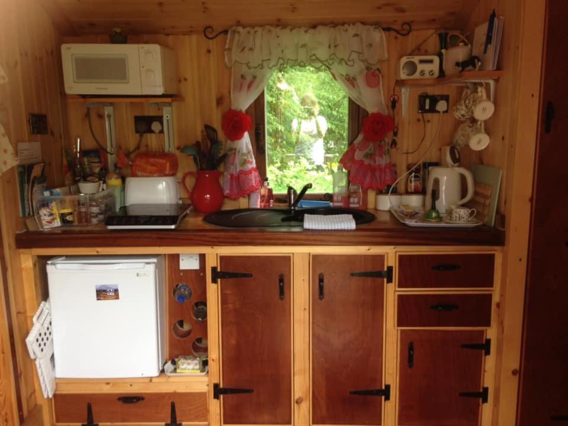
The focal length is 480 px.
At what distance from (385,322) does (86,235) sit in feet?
4.39

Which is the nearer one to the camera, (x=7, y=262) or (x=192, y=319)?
(x=7, y=262)

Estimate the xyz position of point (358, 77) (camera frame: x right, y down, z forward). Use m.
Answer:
(0.38, -0.68, 2.40)

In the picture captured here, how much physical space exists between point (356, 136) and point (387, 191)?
1.11 ft

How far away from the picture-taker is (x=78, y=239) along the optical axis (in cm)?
204

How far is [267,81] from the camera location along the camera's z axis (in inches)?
97.1

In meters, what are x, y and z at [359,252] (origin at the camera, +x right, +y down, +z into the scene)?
(0.32, 0.17, 2.03)

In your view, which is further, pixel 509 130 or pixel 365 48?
pixel 365 48

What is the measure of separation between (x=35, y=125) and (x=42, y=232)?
1.68 feet

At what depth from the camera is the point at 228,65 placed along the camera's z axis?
2.46m

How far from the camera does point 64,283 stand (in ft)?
6.75

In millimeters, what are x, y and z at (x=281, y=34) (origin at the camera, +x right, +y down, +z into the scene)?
(-13, -898, 2393)

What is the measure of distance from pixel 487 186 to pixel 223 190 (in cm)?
129

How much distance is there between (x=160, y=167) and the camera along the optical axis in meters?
2.46

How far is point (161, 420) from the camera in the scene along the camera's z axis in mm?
2184

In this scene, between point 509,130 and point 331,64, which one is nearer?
point 509,130

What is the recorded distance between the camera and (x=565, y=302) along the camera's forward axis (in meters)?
1.94

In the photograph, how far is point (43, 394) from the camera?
2.11 m

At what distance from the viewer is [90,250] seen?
2064mm

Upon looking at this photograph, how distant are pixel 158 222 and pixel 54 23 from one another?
1.18 m

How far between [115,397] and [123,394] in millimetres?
42
